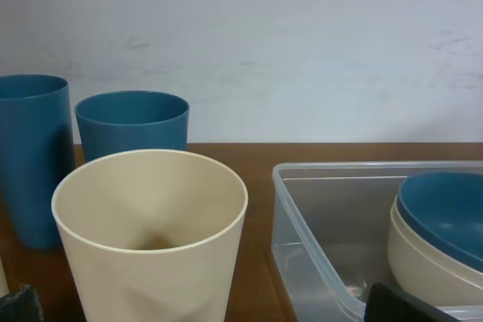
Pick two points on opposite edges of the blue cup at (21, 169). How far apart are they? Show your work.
Real size: about 17.8 cm
Edge pixels: (13, 76), (28, 246)
Size in pixels = sqrt((28 - 13)^2 + (246 - 76)^2) = 171 px
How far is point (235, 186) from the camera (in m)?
0.17
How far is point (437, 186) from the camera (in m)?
0.35
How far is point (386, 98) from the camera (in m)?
0.64
